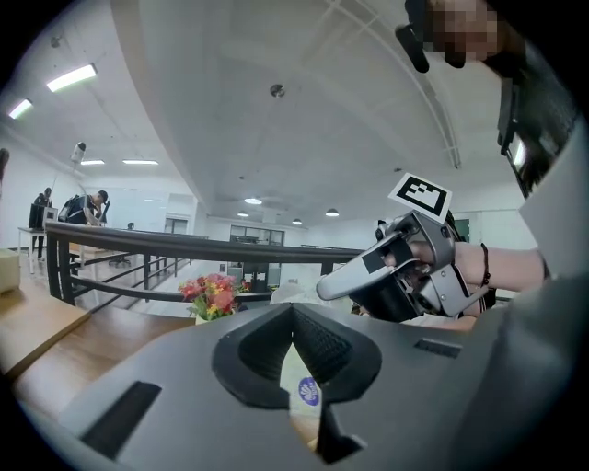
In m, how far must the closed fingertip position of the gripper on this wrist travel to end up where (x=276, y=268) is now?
6.32

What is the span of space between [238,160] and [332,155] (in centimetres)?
237.2

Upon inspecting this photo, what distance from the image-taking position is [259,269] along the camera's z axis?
244.21 inches

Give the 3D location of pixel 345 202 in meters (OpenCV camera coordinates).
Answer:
(2.107, -1.283, 5.120)

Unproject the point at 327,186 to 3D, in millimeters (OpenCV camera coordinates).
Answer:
(1157, -1603, 4271)

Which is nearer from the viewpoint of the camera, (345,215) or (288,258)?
(288,258)

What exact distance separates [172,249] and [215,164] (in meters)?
3.77

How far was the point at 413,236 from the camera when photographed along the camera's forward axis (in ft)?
0.39

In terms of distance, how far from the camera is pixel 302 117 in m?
2.13

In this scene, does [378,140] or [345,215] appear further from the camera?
[345,215]

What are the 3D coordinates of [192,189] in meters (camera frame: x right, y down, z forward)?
(-2.401, -1.144, 2.890)

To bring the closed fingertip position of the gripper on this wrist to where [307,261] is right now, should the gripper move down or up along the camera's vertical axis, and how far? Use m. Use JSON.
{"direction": "down", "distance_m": 0.080}

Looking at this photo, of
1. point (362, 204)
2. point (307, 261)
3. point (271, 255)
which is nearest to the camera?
point (271, 255)

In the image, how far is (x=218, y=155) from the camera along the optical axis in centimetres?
297.9

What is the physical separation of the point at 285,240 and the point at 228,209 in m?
2.97

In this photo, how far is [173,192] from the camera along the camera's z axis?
3453mm

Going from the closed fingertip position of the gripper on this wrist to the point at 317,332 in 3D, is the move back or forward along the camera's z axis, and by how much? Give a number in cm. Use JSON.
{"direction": "back", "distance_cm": 3.8}

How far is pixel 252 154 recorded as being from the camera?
3048mm

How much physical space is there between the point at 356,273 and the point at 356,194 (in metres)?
5.16

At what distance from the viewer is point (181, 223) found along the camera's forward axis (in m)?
3.86

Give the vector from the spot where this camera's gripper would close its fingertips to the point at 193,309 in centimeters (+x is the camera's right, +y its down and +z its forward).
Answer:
(-26.6, 14.2, 18.8)

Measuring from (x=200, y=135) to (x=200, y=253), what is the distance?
2580 millimetres

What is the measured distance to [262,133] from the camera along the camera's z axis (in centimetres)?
249.3

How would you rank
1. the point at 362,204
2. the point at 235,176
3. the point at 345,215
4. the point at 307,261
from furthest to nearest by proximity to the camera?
the point at 345,215 → the point at 362,204 → the point at 235,176 → the point at 307,261

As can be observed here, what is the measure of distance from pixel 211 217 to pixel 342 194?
5.34 meters

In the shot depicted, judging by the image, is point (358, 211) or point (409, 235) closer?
point (409, 235)

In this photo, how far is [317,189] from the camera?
4.53 metres
